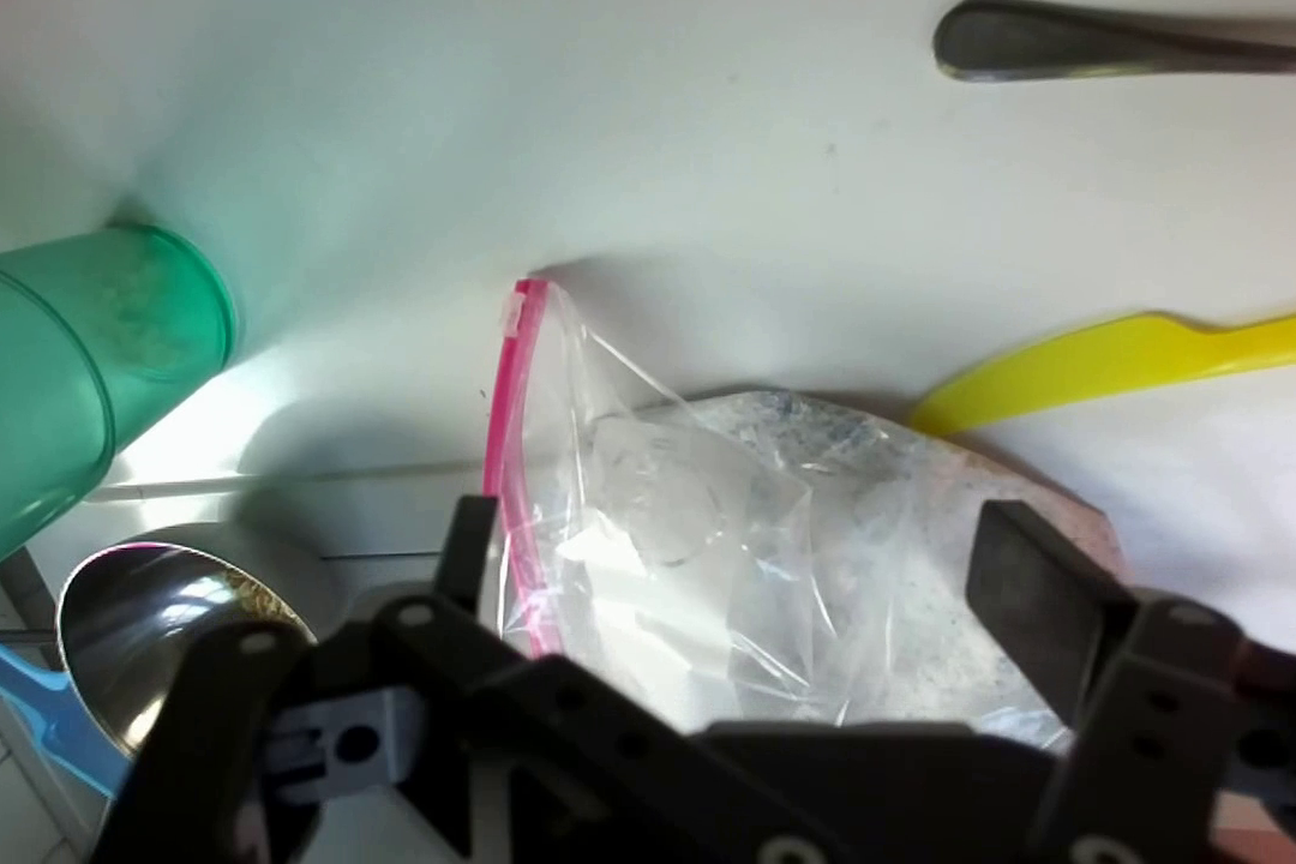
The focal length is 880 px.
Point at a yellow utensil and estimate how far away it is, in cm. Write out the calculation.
Location: (1134, 361)
Edges: (1110, 321), (1125, 394)
Span in the image = √((1125 - 1110)² + (394 - 321)²) = 75 px
Real span ≈ 2.3 cm
Distance = focal length · real span / span in the image = 880 · 2.3 / 75 = 27.0 cm
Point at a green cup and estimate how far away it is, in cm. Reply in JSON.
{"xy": [31, 372], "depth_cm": 23.7}
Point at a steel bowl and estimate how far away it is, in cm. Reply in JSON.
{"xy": [141, 636], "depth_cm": 35.1}
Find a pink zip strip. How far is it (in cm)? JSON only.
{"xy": [510, 397], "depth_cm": 29.1}
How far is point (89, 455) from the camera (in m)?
0.260
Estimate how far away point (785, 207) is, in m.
0.264
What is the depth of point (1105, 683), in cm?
9.4
